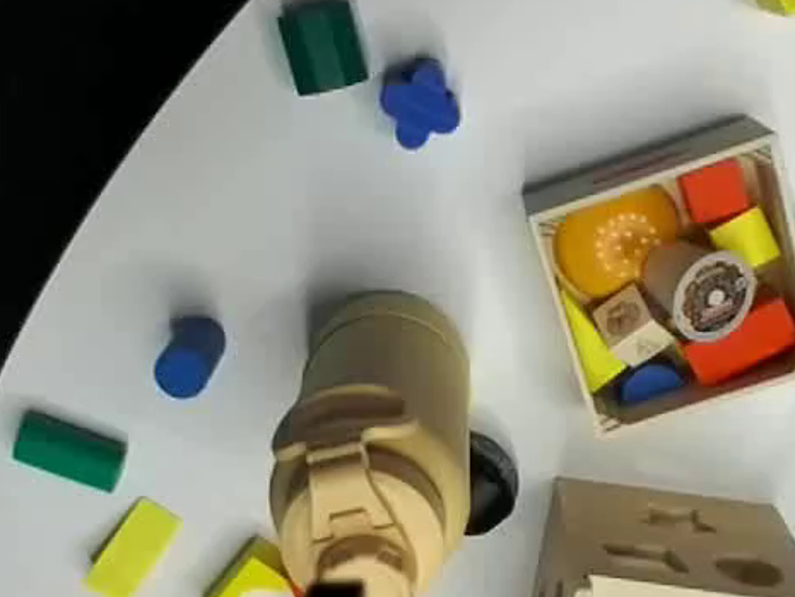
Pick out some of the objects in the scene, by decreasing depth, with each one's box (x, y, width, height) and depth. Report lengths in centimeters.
1. green block: [12, 411, 115, 80]; 73.0 cm
2. black round lid: [465, 431, 55, 104]; 72.4 cm
3. yellow block: [559, 289, 65, 103]; 72.0 cm
4. blue block: [619, 363, 67, 42]; 72.0 cm
5. yellow block: [708, 205, 73, 65]; 68.2 cm
6. red block: [677, 159, 74, 67]; 67.6 cm
7. blue block: [154, 316, 72, 84]; 67.2 cm
8. blue block: [380, 58, 82, 93]; 64.3 cm

